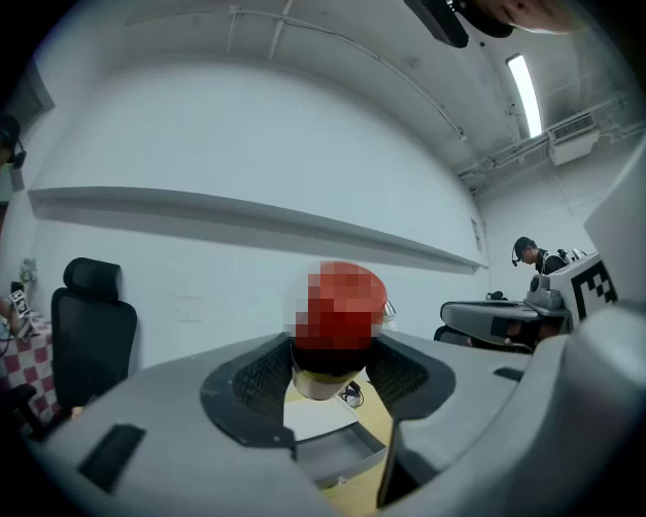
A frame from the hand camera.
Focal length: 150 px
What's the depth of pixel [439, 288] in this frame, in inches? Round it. 56 inches
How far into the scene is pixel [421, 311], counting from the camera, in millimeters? 1231 millimeters
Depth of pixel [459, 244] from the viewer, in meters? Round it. 1.52 meters
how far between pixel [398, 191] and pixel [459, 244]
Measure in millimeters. 1187 millimeters
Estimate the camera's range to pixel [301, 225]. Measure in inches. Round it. 35 inches
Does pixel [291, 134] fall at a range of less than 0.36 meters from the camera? no
